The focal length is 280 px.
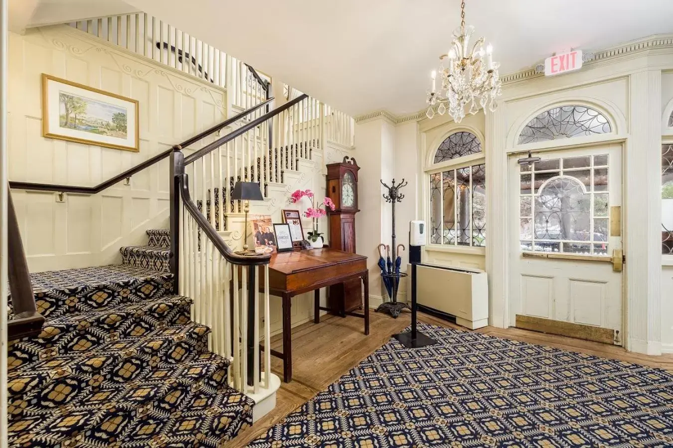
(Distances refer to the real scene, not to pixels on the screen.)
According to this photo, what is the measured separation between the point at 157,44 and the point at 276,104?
6.55ft

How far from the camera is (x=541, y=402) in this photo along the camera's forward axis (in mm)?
1999

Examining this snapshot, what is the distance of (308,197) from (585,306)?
341 centimetres

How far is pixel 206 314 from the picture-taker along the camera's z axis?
2.11 meters

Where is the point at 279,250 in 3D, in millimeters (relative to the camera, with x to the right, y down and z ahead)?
(-642, 295, 3141)

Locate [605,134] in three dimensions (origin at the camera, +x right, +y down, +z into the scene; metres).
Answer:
(2.80, -0.94, 2.90)

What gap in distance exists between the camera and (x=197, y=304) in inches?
84.4

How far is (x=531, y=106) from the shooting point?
3266mm

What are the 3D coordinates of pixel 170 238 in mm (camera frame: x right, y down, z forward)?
(-1415, 121, 2375)

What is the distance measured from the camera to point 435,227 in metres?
4.22

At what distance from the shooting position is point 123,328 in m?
1.86

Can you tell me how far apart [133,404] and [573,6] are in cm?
405

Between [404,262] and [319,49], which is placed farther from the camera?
[404,262]

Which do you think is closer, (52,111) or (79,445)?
(79,445)

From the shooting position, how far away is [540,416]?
187 cm

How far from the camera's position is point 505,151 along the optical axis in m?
3.37

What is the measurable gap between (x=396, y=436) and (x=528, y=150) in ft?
10.7

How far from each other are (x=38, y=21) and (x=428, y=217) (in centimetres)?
461

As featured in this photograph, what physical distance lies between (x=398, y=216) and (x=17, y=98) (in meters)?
4.30

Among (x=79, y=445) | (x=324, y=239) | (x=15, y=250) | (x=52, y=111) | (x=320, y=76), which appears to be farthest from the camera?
(x=324, y=239)

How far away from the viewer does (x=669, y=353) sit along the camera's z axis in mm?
2703

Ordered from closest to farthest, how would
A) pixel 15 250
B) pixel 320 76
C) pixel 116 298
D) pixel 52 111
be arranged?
pixel 15 250 → pixel 116 298 → pixel 52 111 → pixel 320 76

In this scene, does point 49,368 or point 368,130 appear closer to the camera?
point 49,368
